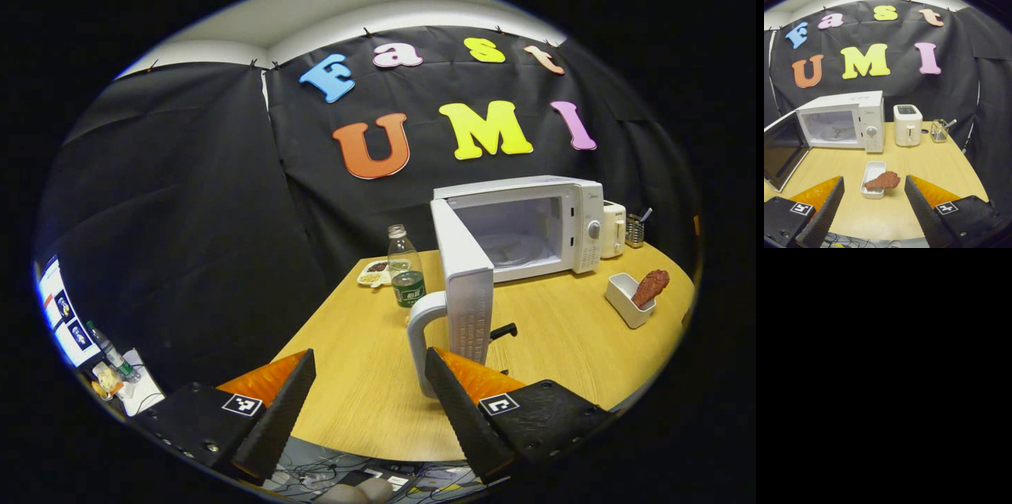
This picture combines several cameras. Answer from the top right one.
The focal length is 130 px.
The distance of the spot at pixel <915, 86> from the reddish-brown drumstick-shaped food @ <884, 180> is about 751 mm.
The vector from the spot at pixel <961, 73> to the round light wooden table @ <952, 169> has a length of 817 mm.
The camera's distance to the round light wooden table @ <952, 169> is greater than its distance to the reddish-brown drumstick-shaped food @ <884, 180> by 95 mm.
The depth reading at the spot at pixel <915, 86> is 837 mm.
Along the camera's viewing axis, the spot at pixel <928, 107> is 890 mm out.
